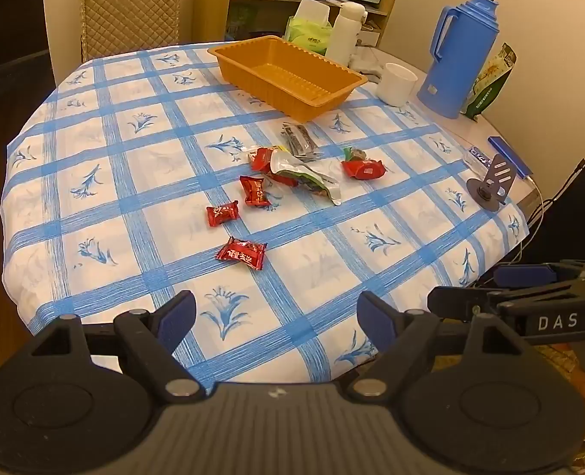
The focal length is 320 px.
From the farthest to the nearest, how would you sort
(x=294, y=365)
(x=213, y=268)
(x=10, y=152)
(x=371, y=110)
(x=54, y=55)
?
(x=54, y=55) > (x=371, y=110) > (x=10, y=152) > (x=213, y=268) > (x=294, y=365)

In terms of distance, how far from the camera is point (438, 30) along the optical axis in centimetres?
61.0

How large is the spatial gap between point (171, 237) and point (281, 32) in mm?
1558

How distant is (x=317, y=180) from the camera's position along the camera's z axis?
1.427 ft

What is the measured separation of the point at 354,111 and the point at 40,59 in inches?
122.06

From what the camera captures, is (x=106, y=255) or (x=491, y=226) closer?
(x=106, y=255)

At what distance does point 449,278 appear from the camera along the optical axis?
432 mm

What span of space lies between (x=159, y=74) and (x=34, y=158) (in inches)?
13.07

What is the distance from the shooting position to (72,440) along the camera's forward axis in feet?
0.128

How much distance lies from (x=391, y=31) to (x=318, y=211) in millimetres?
1514

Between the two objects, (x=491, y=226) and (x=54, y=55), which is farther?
(x=54, y=55)

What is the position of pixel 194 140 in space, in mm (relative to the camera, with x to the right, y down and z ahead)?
(-155, -153, 476)

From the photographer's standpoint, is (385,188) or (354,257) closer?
(354,257)

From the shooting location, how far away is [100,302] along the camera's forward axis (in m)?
0.299

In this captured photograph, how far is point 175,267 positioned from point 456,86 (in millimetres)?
793

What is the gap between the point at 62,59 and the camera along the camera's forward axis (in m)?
1.061

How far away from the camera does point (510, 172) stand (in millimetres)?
513

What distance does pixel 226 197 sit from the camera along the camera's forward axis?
0.424m

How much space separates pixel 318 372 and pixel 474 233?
372 mm

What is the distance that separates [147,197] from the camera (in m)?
0.393

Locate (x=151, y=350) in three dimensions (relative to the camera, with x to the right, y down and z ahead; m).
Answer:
(-0.036, 0.030, 0.073)

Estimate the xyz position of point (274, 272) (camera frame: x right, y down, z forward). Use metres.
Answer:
(-0.021, 0.041, 0.374)

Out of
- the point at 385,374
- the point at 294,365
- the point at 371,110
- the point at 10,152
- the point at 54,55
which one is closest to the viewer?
the point at 385,374
